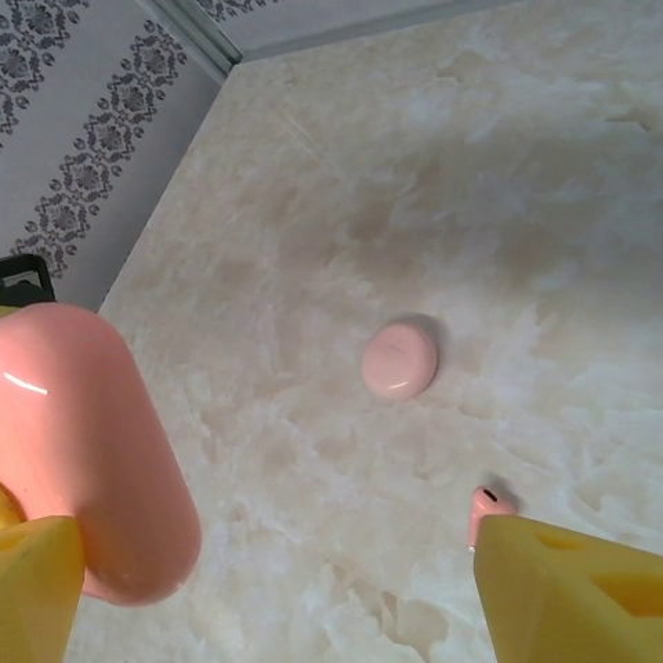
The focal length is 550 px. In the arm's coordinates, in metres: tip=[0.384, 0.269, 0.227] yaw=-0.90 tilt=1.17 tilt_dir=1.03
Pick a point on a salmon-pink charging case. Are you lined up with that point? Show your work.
Salmon-pink charging case: at (50, 404)
Going straight down, the gripper lands at: (598, 633)
Error right in the picture ≈ -0.016 m
Error up in the picture ≈ 0.017 m
Picture right, in the arm's axes = (cos(yaw), sin(yaw)) = (cos(-0.90), sin(-0.90)) = (0.622, -0.783)
Picture up, in the arm's axes = (-sin(yaw), cos(yaw)) = (0.783, 0.622)
Move = error right × picture right + error up × picture up = -0.016 × (0.622, -0.783) + 0.017 × (0.783, 0.622) = (0.003, 0.023) m
New position = tip + move = (0.384, 0.269) + (0.003, 0.023) = (0.387, 0.292) m
Length of the move = √(0.003² + 0.023²) = 0.023 m
Lined up (within 0.02 m)? 0.023 ≥ 0.02, so no
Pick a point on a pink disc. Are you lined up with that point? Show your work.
Pink disc: at (401, 362)
Going straight down, the gripper lands at: (598, 633)
Error right in the picture ≈ -0.059 m
Error up in the picture ≈ 0.148 m
Picture right, in the arm's axes = (cos(yaw), sin(yaw)) = (cos(-0.90), sin(-0.90)) = (0.622, -0.783)
Picture up, in the arm's axes = (-sin(yaw), cos(yaw)) = (0.783, 0.622)
Move = error right × picture right + error up × picture up = -0.059 × (0.622, -0.783) + 0.148 × (0.783, 0.622) = (0.079, 0.138) m
New position = tip + move = (0.384, 0.269) + (0.079, 0.138) = (0.463, 0.407) m
Length of the move = √(0.079² + 0.138²) = 0.159 m
Lined up (within 0.02 m)? 0.159 ≥ 0.02, so no
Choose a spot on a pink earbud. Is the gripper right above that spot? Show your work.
Pink earbud: at (489, 503)
Going straight down, the gripper lands at: (598, 633)
Error right in the picture ≈ -0.028 m
Error up in the picture ≈ 0.058 m
Picture right, in the arm's axes = (cos(yaw), sin(yaw)) = (cos(-0.90), sin(-0.90)) = (0.622, -0.783)
Picture up, in the arm's axes = (-sin(yaw), cos(yaw)) = (0.783, 0.622)
Move = error right × picture right + error up × picture up = -0.028 × (0.622, -0.783) + 0.058 × (0.783, 0.622) = (0.028, 0.058) m
New position = tip + move = (0.384, 0.269) + (0.028, 0.058) = (0.412, 0.327) m
Length of the move = √(0.028² + 0.058²) = 0.064 m
Lined up (within 0.02 m)? 0.064 ≥ 0.02, so no
